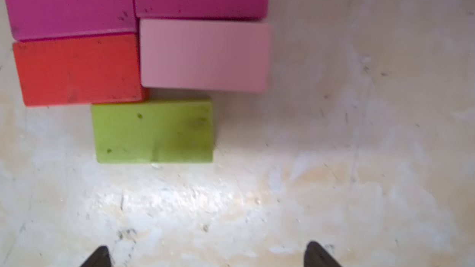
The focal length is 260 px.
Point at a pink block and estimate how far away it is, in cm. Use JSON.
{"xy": [205, 55], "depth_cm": 12.3}
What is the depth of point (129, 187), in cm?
15.3
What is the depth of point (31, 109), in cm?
14.7
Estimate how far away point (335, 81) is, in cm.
13.6
